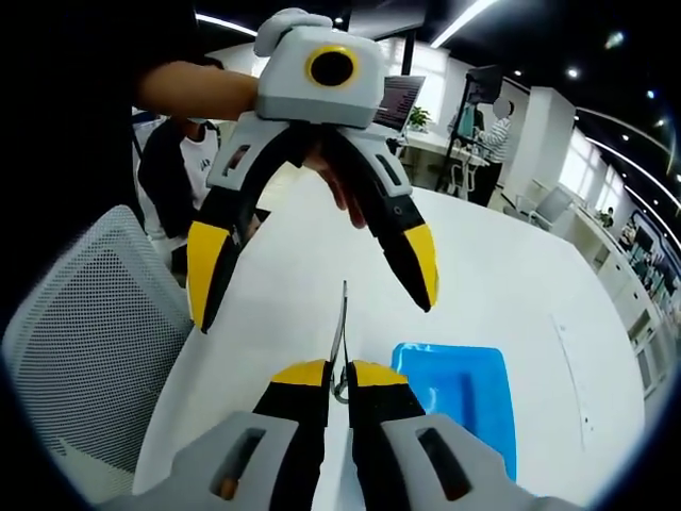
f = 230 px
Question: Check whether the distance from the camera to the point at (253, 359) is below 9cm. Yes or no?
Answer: No.

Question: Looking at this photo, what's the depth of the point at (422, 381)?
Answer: Its depth is about 19.9cm.

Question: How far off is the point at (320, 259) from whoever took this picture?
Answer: The camera is 33.0cm from the point at (320, 259).

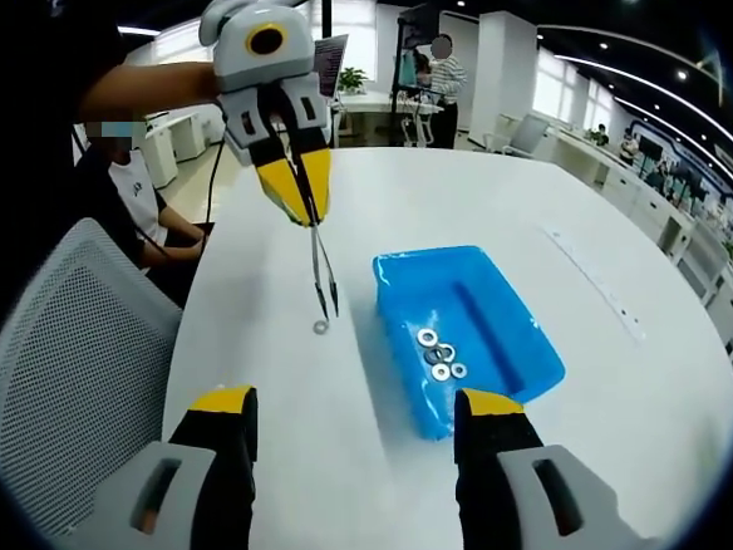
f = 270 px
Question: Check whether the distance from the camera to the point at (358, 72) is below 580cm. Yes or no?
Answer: Yes.

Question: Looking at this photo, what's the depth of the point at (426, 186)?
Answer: Its depth is about 50.9cm.

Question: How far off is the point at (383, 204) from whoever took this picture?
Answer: The camera is 44.0cm from the point at (383, 204).

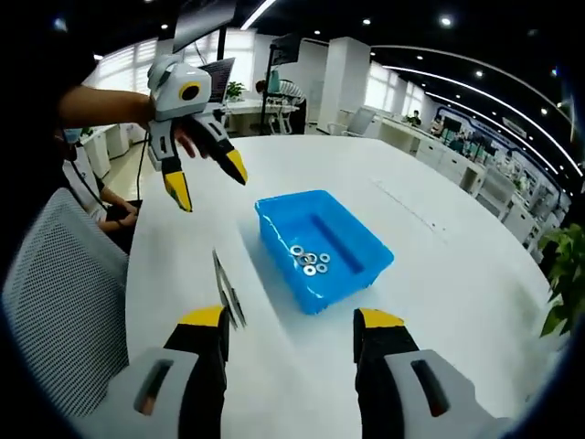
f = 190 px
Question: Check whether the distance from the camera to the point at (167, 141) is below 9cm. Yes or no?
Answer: No.

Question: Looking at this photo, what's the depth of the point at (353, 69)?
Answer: Its depth is about 312.1cm.

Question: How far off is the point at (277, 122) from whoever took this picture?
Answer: The camera is 220.5cm from the point at (277, 122).

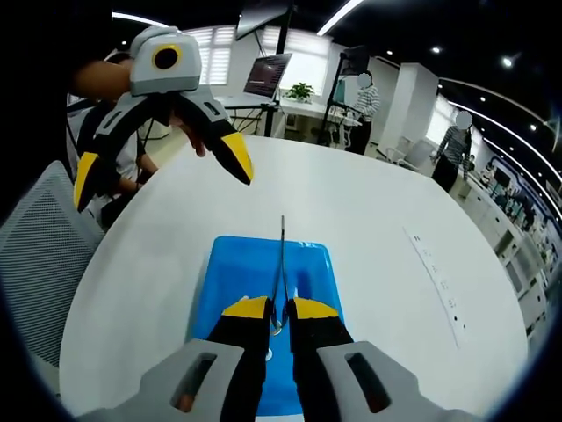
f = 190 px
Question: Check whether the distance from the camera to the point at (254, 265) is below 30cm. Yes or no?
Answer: Yes.

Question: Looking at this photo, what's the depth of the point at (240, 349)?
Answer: Its depth is about 5.3cm.

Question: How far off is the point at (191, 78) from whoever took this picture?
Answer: The camera is 13.2cm from the point at (191, 78).

